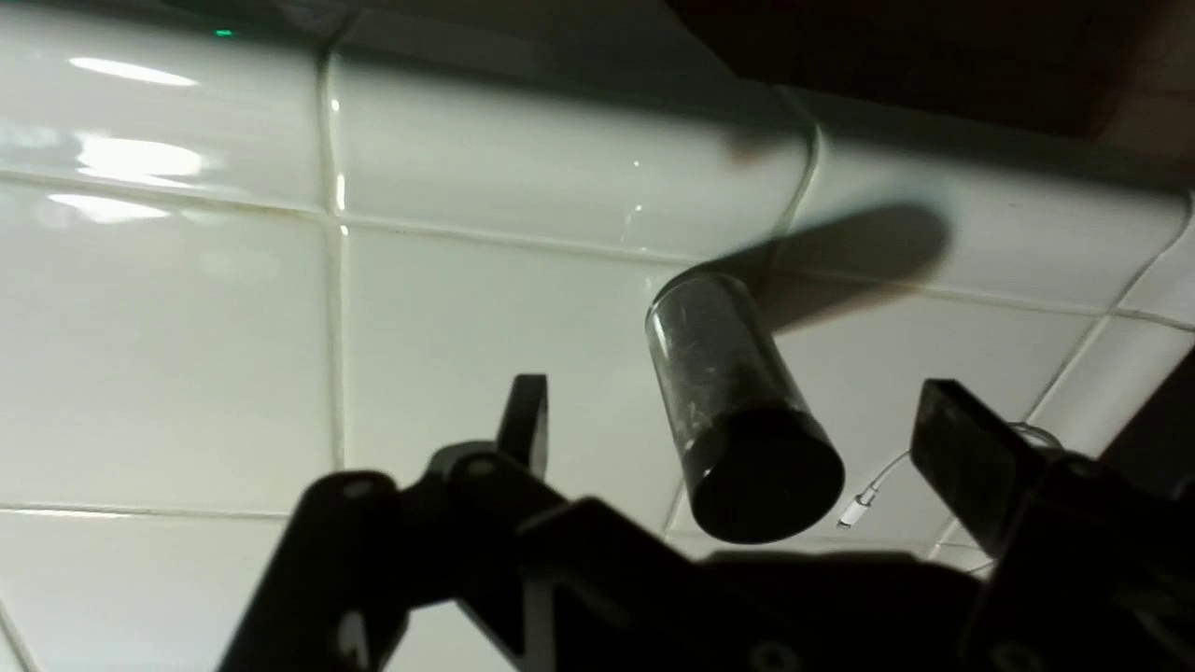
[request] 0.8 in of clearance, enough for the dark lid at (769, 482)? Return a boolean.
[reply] false
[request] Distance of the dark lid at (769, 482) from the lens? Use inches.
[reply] 7.6
